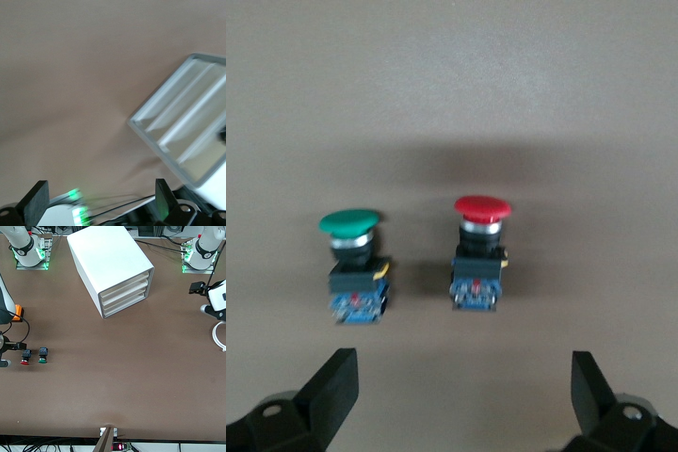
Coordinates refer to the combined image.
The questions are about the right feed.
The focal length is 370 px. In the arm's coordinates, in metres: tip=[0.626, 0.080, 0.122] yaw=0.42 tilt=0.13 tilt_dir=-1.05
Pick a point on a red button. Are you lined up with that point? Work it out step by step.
Red button: pixel (482, 250)
Spot straight below the gripper: (473, 280)
Error right in the image ≈ 0.006 m
Error up in the image ≈ 0.021 m
Image right, in the arm's axes = (cos(yaw), sin(yaw)) = (cos(0.42), sin(0.42)) = (0.913, 0.408)
Image up, in the arm's axes = (-sin(yaw), cos(yaw)) = (-0.408, 0.913)
Move = error right · image right + error up · image up = 0.006 · (0.913, 0.408) + 0.021 · (-0.408, 0.913) = (-0.003, 0.022) m
Target = tip + move = (0.626, 0.080) + (-0.003, 0.022) = (0.623, 0.102) m
Length of the move = √((-0.003)² + 0.022²) = 0.022 m
Lined up (within 0.02 m)? 0.022 ≥ 0.02, so no
